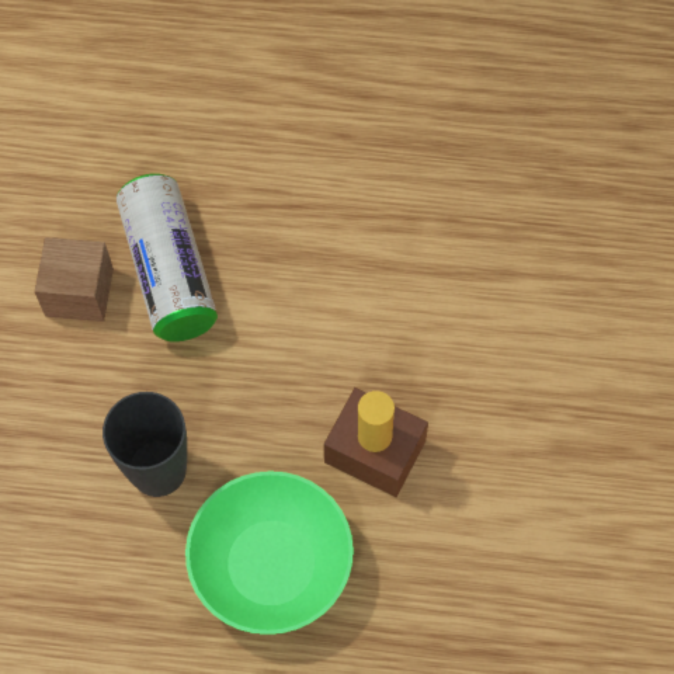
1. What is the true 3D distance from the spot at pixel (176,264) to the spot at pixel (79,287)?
around 8 cm
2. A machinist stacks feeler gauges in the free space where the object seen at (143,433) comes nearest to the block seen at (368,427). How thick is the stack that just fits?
around 10 cm
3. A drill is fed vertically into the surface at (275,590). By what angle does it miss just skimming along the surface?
around 90°
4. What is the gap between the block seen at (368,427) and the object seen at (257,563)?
around 3 cm
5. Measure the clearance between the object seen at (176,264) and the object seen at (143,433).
around 8 cm
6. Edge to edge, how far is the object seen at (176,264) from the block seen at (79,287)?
around 2 cm
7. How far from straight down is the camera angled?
around 24°
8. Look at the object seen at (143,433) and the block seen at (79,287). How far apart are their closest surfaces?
around 11 cm
